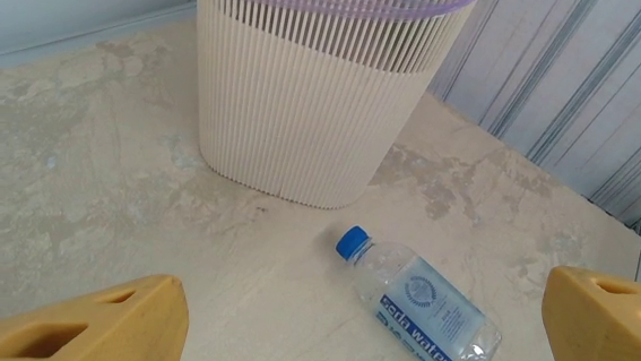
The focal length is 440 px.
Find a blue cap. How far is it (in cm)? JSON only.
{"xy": [355, 238], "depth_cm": 41.7}
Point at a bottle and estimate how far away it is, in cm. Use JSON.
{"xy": [453, 340], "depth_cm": 35.9}
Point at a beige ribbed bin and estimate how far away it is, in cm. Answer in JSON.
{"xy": [310, 91], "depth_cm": 36.3}
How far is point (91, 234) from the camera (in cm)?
38.5
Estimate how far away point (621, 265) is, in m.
0.556
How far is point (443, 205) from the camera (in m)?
0.540
